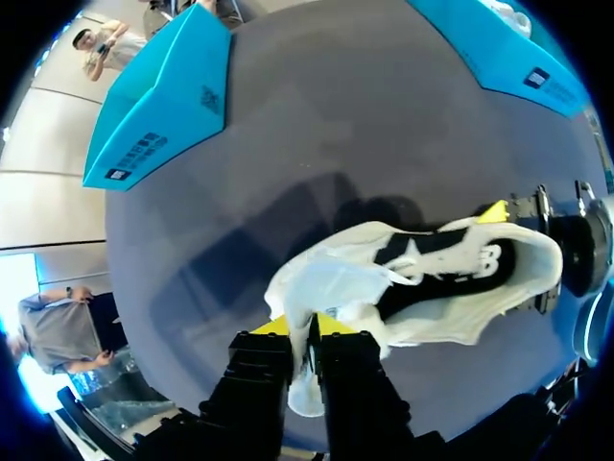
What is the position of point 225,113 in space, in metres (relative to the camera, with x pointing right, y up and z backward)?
(-0.126, 0.193, -0.264)

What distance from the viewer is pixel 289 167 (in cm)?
23.7

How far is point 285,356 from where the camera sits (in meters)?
0.075

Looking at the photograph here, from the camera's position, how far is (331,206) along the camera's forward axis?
22.5 cm

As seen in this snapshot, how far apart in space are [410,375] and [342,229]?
222mm

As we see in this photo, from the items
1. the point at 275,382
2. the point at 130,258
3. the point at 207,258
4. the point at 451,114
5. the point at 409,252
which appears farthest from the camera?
the point at 130,258

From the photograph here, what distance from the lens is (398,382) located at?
0.203 metres

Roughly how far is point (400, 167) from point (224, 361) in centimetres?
39.1

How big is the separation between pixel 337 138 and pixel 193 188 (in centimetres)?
22.9

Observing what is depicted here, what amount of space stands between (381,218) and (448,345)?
0.192 metres

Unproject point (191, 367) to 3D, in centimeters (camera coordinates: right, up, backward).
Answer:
(-24.2, -28.2, -31.4)

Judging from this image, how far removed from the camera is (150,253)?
32.8 cm

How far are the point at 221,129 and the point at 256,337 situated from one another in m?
0.293

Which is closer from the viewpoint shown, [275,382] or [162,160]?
[275,382]

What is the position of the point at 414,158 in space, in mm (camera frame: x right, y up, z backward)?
(125, 86, -195)

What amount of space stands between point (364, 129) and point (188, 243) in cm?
30.3

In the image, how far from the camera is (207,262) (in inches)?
10.96

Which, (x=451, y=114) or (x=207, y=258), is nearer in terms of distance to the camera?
(x=451, y=114)

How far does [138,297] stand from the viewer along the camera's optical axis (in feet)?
1.182

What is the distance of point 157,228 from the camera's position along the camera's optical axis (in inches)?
12.42

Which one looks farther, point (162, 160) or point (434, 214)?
point (162, 160)

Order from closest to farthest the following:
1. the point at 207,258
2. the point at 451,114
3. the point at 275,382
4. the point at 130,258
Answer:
the point at 275,382
the point at 451,114
the point at 207,258
the point at 130,258

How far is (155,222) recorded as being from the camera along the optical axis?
1.040 ft
